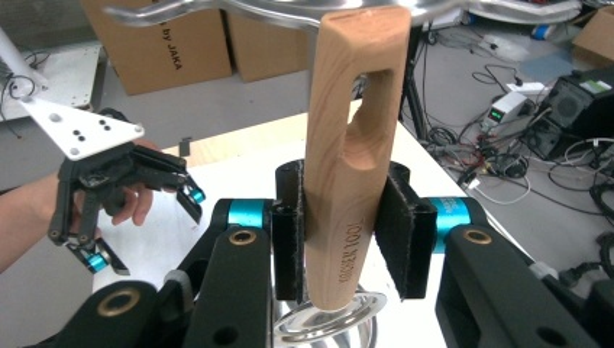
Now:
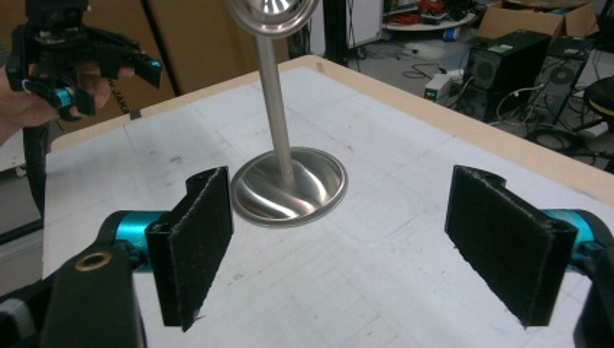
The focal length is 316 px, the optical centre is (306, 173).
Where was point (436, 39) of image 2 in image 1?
[523, 34]
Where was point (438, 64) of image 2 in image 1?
[515, 70]
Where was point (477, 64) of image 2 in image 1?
[560, 97]
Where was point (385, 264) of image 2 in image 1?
out of view
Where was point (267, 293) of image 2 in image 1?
out of view
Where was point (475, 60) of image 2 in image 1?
[560, 91]
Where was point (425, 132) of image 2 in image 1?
hidden
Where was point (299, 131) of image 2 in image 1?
hidden
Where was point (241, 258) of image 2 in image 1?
out of view
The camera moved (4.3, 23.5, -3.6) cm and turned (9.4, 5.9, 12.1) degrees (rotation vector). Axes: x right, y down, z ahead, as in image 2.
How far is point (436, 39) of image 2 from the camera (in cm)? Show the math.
Same point in image 1: (523, 34)
Lens distortion: small
With the camera's turn undone = (523, 34) rotated by (-9.4, -5.9, -12.1) degrees = (443, 64)
Shift in y = 64 - 39 = 25 px
Pixels from centre = 64 - 173 = -109 px
Depth = (focal length * move down - pixels from centre * move ahead) / shift = (316 * 23.5 - (-109) * (-3.6)) / 25 = (7426 - 392.4) / 25 = 7033.6 / 25 = 281.3 cm
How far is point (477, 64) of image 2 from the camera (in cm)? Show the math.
Same point in image 1: (560, 97)
Lens distortion: small
With the camera's turn undone = (560, 97) rotated by (-9.4, -5.9, -12.1) degrees = (489, 111)
Shift in y = 111 - 64 = 47 px
Pixels from centre = 111 - 173 = -62 px
Depth = (focal length * move down - pixels from centre * move ahead) / shift = (316 * 23.5 - (-62) * (-3.6)) / 47 = (7426 - 223.2) / 47 = 7202.8 / 47 = 153.3 cm
